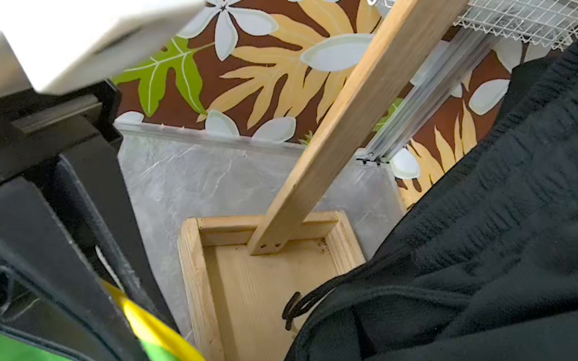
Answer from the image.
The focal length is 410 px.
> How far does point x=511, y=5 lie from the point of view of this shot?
17.5 inches
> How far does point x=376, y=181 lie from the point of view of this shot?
30.8 inches
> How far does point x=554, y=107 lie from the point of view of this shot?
7.1 inches
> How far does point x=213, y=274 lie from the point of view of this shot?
20.2 inches
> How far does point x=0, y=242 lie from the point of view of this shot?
3.8 inches
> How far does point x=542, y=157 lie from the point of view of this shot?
7.1 inches
